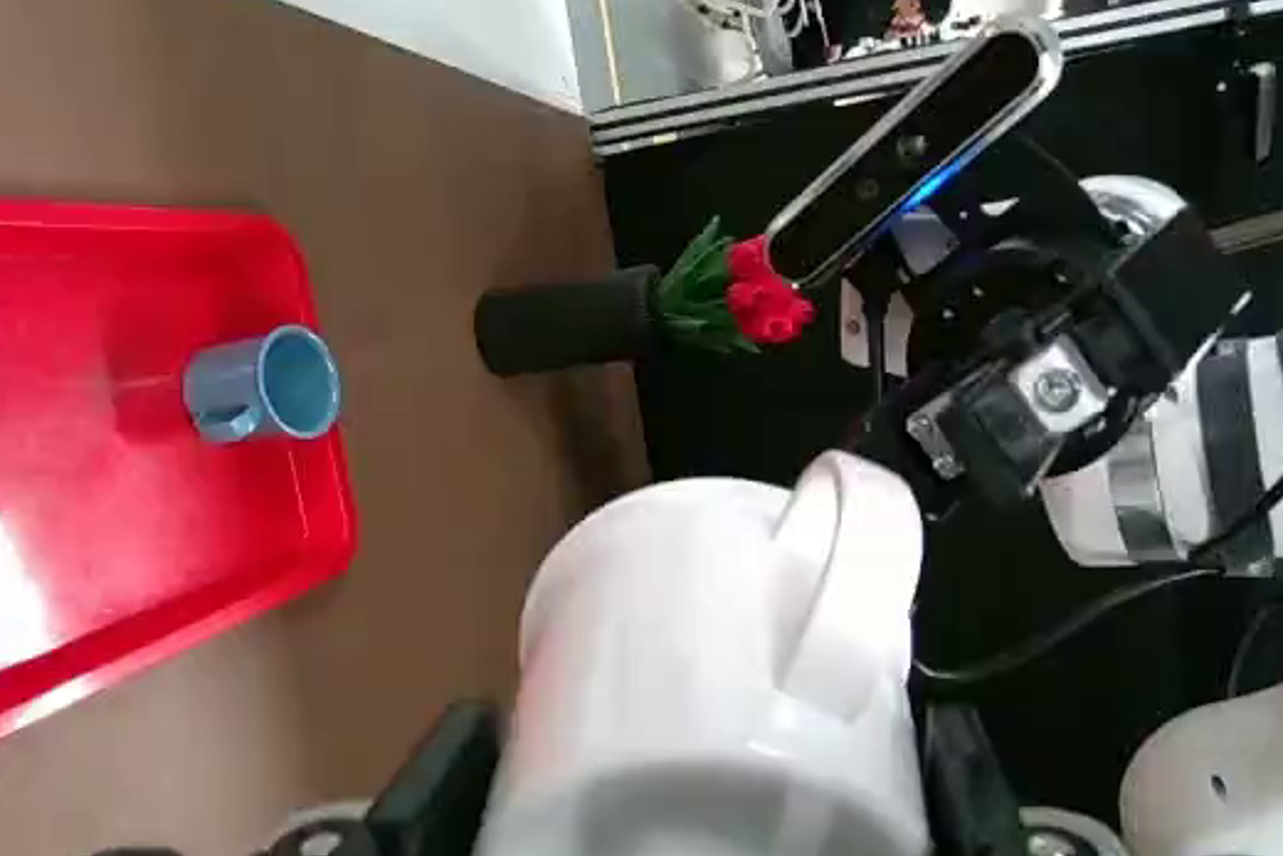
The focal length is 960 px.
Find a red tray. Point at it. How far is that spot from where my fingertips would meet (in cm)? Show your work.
Where the fingertips would meet: at (716, 736), depth ~ 15.6 cm
Red tray: at (129, 536), depth ~ 57.4 cm
Ahead = object depth - fingertip depth = 57.4 - 15.6 = 41.8 cm
Right of the fingertips ~ -37.7 cm
Down from the fingertips ~ 1.7 cm
Distance = sqrt(ahead**2 + right**2 + down**2) = sqrt(41.8**2 + (-37.7)**2 + 1.7**2) = 56.3 cm
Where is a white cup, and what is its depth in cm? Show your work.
Position in the image: (704, 830)
Edge pixels: (511, 728), (911, 728)
Span in pixels = 911 - 511 = 400 px
Actual span ~ 5.5 cm
Distance from the camera = focal length * actual span / span in pixels = 960 * 5.5 / 400 = 13.2 cm
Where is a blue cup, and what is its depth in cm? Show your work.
Position in the image: (272, 386)
Edge pixels: (258, 338), (264, 436)
Span in pixels = sqrt((264 - 258)**2 + (436 - 338)**2) = 98 px
Actual span ~ 6.4 cm
Distance from the camera = focal length * actual span / span in pixels = 960 * 6.4 / 98 = 62.7 cm
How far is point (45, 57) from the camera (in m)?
0.56
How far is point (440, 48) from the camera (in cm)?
100.9
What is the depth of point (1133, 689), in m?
1.19
